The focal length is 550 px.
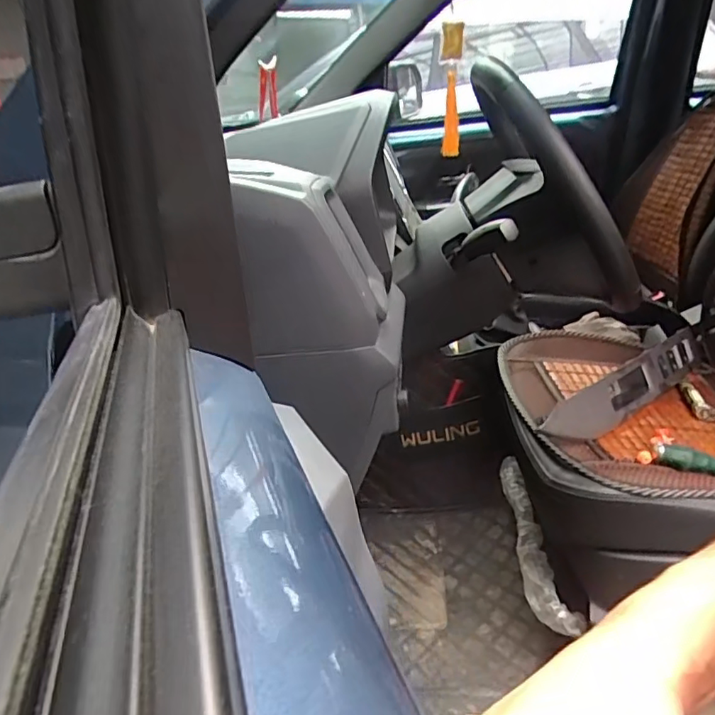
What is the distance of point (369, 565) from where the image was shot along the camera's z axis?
26.3 centimetres

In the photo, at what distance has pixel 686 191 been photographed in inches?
53.41

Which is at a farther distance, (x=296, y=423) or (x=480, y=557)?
(x=480, y=557)

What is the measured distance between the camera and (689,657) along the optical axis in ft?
0.67

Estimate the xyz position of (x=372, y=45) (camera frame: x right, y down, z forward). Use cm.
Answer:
(4.0, -82.2, 144.2)

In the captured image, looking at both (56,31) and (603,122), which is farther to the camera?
(603,122)

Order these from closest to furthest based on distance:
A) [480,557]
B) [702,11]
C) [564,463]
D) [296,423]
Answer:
[296,423] → [564,463] → [480,557] → [702,11]

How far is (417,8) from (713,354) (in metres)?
1.14

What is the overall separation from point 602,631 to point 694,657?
0.03 m

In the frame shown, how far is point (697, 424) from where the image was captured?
32.62 inches

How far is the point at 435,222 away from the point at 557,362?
1.216 feet

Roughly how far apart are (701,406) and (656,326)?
379mm

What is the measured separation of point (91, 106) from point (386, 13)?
4.932ft

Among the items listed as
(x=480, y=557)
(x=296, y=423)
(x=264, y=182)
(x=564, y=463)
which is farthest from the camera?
(x=480, y=557)

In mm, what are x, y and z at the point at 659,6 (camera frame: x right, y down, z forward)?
(798, -928, 1446)

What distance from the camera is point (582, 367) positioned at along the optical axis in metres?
0.95

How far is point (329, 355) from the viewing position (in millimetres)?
518

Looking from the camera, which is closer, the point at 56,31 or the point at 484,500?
the point at 56,31

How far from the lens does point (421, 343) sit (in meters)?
0.75

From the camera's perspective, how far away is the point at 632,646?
210 mm

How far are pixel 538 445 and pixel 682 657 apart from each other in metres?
0.55

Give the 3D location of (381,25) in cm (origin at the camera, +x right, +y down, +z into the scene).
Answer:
(6.5, -88.2, 145.5)

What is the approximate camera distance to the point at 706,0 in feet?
4.64
